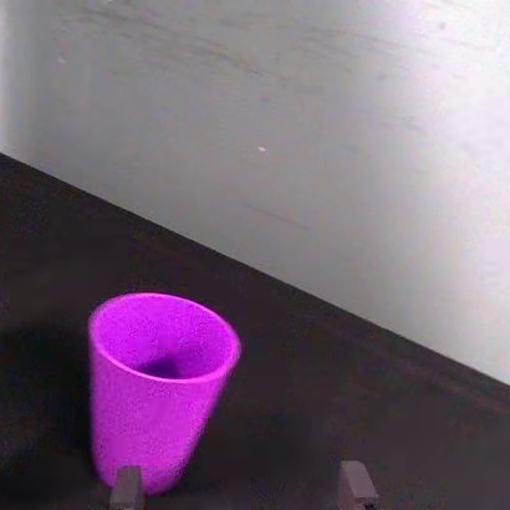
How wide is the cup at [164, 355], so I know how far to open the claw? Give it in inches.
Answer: 2.3
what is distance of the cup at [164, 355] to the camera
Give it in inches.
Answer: 10.0
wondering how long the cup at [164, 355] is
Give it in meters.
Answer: 0.095
